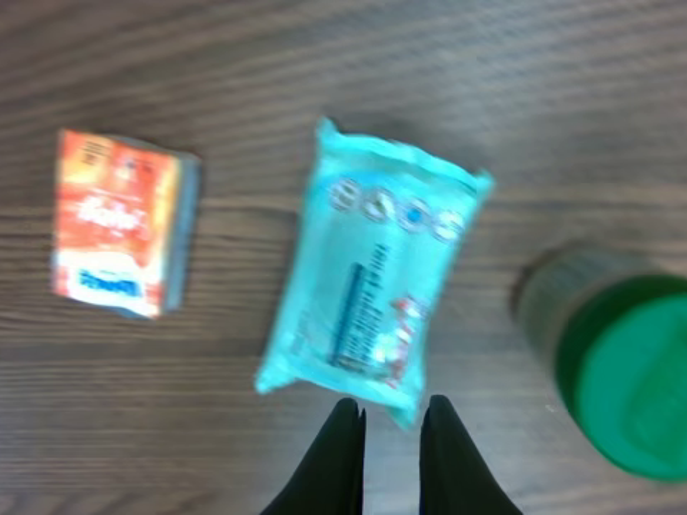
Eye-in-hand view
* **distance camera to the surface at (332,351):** 213 mm
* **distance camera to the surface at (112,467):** 270 mm
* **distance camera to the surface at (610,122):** 199 mm
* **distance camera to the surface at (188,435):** 260 mm
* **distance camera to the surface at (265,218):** 228 mm
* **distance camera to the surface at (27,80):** 227 mm
